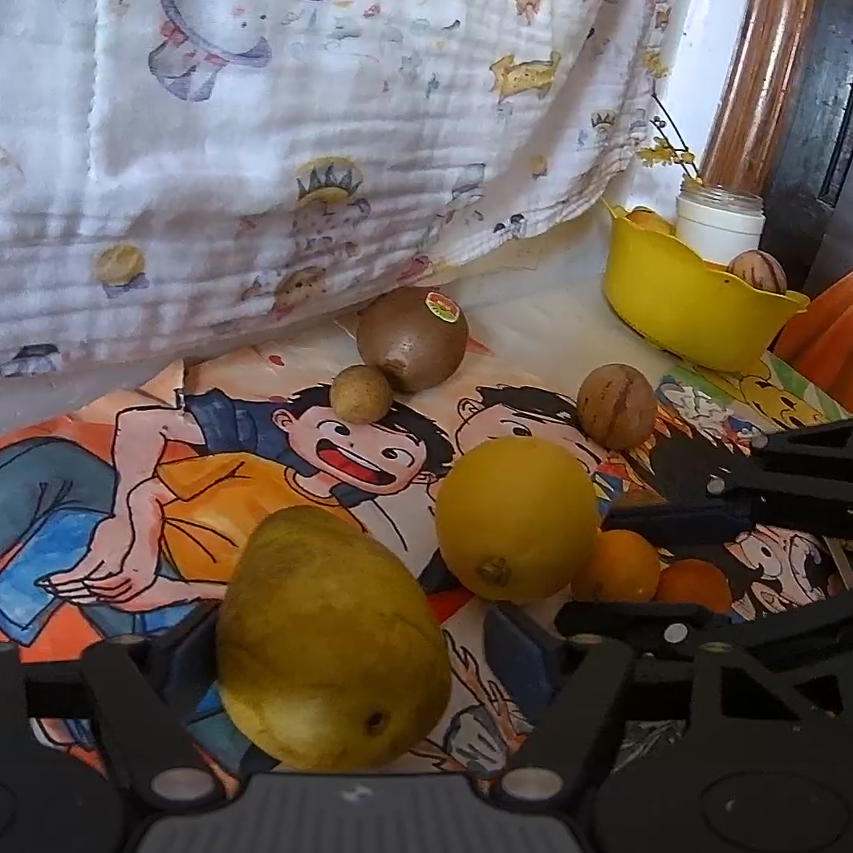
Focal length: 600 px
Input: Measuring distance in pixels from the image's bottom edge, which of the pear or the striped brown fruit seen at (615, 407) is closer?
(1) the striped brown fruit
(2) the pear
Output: (2) the pear
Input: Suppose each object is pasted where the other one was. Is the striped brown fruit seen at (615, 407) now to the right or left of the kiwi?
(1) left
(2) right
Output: (1) left
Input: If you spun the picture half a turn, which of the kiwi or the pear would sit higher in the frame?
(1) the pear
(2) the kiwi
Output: (1) the pear
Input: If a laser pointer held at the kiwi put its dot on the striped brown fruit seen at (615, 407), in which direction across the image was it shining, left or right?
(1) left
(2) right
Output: (2) right
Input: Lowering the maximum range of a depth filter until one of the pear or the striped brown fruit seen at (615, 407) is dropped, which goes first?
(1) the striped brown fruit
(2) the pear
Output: (1) the striped brown fruit
